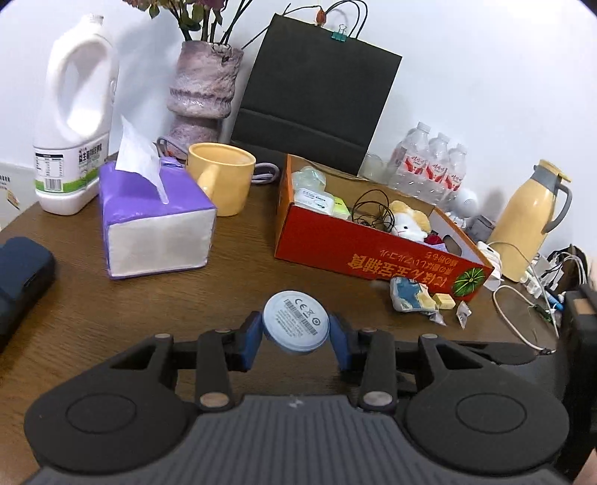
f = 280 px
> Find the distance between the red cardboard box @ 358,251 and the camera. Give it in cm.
31.4
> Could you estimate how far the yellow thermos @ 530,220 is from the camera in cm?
48.0
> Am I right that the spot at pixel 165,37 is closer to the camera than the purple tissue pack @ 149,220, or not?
No
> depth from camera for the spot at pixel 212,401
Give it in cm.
5.8
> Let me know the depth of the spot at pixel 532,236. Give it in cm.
48.3
